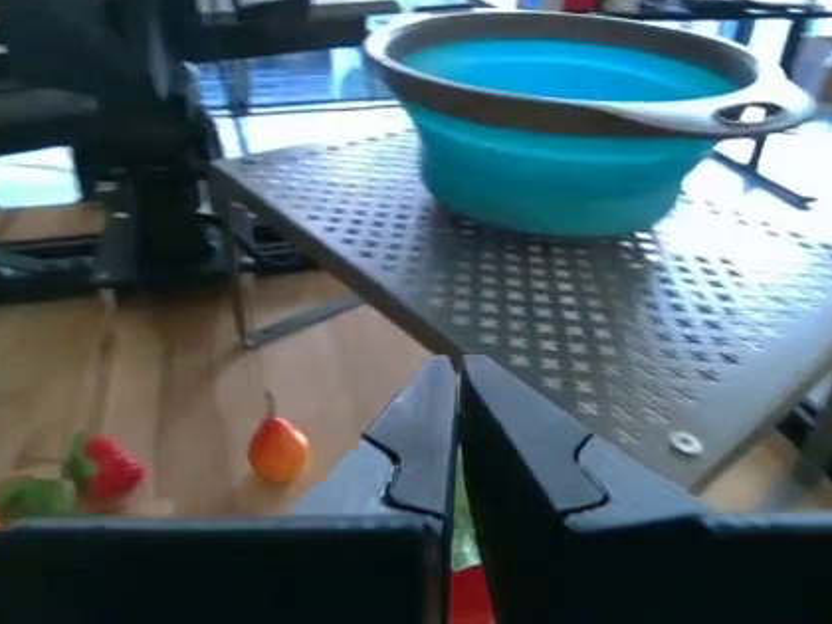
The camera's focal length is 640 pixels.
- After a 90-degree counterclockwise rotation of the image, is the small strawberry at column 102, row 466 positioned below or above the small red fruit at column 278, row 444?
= below
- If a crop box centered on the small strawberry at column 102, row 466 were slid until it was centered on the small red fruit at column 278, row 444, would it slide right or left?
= right
